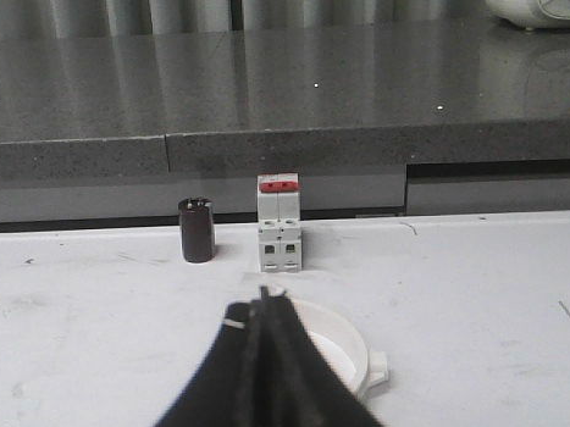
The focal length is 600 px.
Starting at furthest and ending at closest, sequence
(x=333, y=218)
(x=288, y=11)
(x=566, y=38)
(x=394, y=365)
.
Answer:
(x=288, y=11) → (x=566, y=38) → (x=333, y=218) → (x=394, y=365)

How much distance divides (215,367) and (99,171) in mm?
514

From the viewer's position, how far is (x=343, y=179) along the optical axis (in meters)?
0.587

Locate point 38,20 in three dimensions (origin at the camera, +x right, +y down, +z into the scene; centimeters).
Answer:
(-49.3, -38.7, 116.6)

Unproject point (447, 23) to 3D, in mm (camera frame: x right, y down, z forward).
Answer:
(289, -339, 1081)

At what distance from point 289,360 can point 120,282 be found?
44.0 cm

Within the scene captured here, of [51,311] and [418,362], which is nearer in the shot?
[418,362]

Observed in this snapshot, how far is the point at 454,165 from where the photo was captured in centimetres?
58.9

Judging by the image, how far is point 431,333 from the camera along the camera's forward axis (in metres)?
0.433

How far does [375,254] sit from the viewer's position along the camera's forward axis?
532mm

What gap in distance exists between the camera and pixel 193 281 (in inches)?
19.84

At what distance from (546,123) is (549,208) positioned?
0.298 feet

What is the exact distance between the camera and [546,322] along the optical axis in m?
0.441

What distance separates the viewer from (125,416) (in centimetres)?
37.0

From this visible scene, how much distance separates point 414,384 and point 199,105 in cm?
39.0

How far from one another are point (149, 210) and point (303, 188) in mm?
156

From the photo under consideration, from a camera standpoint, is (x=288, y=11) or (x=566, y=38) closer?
(x=566, y=38)

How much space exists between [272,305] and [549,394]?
1.062ft

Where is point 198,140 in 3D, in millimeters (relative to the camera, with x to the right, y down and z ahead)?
(-82, -69, 561)

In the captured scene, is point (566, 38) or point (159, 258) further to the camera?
point (566, 38)

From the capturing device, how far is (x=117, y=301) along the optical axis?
0.480 m

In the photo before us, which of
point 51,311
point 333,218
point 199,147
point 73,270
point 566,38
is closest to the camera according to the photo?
point 51,311

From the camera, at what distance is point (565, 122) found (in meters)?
0.555
